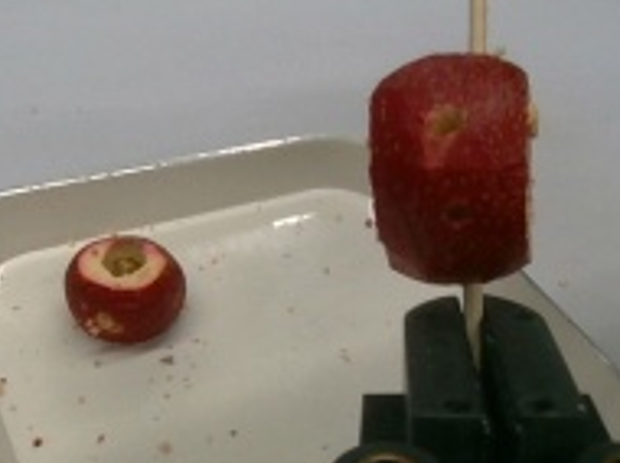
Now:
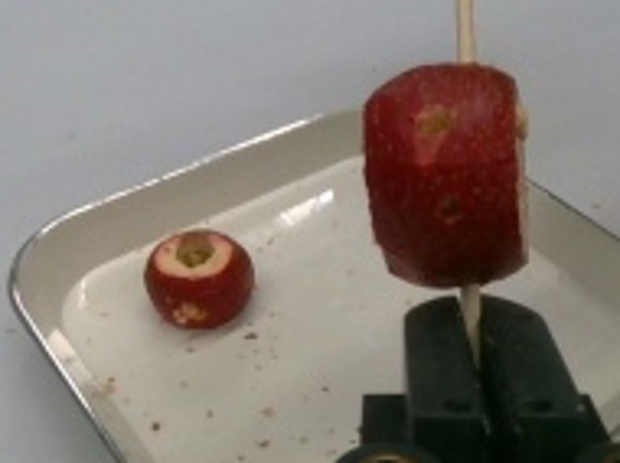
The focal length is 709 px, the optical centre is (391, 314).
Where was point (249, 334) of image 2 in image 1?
[166, 357]
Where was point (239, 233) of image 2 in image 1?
[181, 247]
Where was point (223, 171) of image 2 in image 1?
[178, 178]
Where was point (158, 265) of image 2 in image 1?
[81, 267]
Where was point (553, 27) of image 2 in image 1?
[551, 96]
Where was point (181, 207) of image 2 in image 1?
[123, 208]
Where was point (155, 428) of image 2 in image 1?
[36, 444]
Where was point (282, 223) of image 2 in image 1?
[229, 244]
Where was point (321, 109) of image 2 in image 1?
[298, 132]
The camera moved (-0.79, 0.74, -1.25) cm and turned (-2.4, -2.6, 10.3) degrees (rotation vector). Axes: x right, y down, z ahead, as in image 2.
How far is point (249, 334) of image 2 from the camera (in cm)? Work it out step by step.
In image 1: (166, 357)
Lens distortion: small
With the camera's turn undone = (166, 357) rotated by (2.4, 2.6, -10.3) degrees = (210, 363)
Disparity in x = 210 - 249 = -39 px
Pixels from centre = 210 - 391 = -181 px
Depth = (focal length * move right - pixels from centre * move ahead) / disparity = (709 * (-0.79) - (-181) * (-1.25)) / (-39) = (-560.11 - 226.25) / (-39) = -786.36 / (-39) = 20.2 cm
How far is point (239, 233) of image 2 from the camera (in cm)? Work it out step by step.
In image 1: (181, 247)
Lens distortion: small
With the camera's turn undone = (181, 247) rotated by (2.4, 2.6, -10.3) degrees = (204, 254)
Disparity in x = 204 - 239 = -35 px
Pixels from centre = 204 - 391 = -187 px
Depth = (focal length * move right - pixels from centre * move ahead) / disparity = (709 * (-0.79) - (-187) * (-1.25)) / (-35) = (-560.11 - 233.75) / (-35) = -793.86 / (-35) = 22.7 cm
